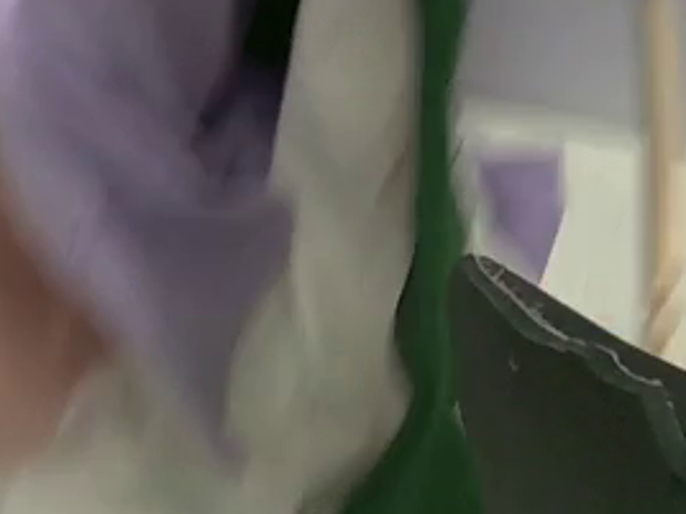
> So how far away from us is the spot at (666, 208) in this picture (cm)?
The camera is separated from the spot at (666, 208) by 65.9 cm.
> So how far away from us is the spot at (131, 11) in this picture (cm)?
The camera is separated from the spot at (131, 11) by 30.8 cm.
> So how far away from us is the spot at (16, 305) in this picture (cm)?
The camera is separated from the spot at (16, 305) by 40.5 cm.
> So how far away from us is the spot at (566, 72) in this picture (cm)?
The camera is separated from the spot at (566, 72) by 73.3 cm.
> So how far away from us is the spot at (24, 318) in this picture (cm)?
The camera is separated from the spot at (24, 318) by 41.0 cm.
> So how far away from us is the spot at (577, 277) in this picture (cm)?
The camera is separated from the spot at (577, 277) by 65.3 cm.
